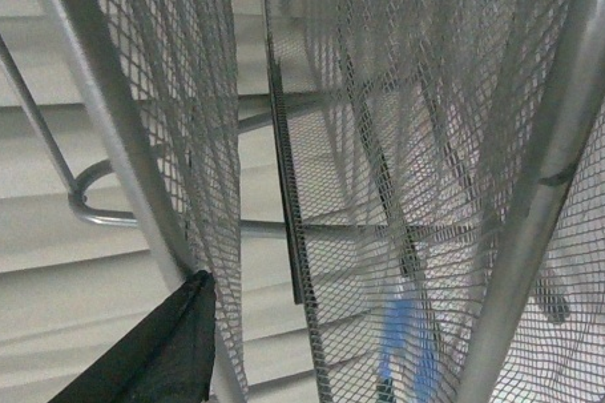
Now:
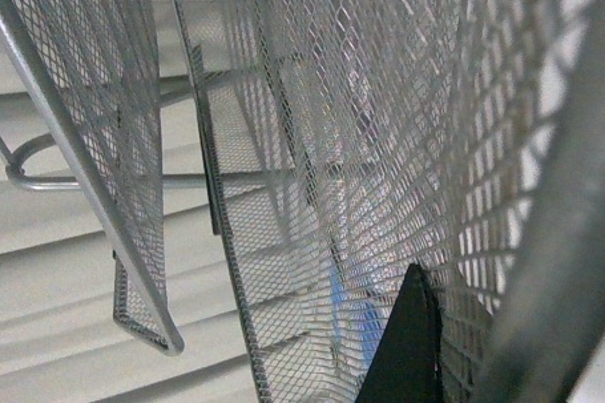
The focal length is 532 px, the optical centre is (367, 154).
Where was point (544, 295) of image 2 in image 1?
out of view
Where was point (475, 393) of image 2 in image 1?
on the gripper
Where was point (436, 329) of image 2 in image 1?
on the gripper
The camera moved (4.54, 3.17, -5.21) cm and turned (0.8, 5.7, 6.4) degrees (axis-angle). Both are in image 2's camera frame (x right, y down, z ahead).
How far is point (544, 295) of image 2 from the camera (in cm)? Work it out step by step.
In image 1: out of view, so can't triangulate
Depth: about 10.9 cm
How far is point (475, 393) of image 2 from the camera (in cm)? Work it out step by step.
In image 1: it moves with the camera, so can't triangulate
Depth: about 7.0 cm
